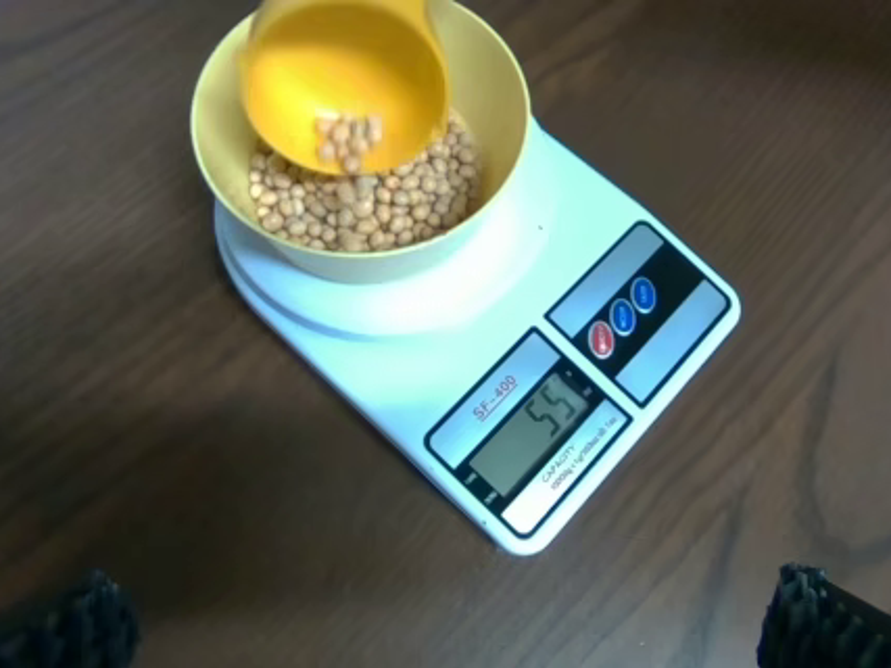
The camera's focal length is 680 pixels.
### Report the distance the yellow scoop lies ahead of the fingertips along the gripper's heading.
17.4 cm

### Check whether the end effector's approach axis comes within 3 cm of the white scale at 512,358. Yes or no?
no

### Tell me the end-effector-frame translation to the pale yellow bowl at 493,105.
1.6 cm right, then 5.1 cm up, then 21.1 cm forward

### How far do I need to slide sideways to line up with the yellow scoop?
3.5 cm left

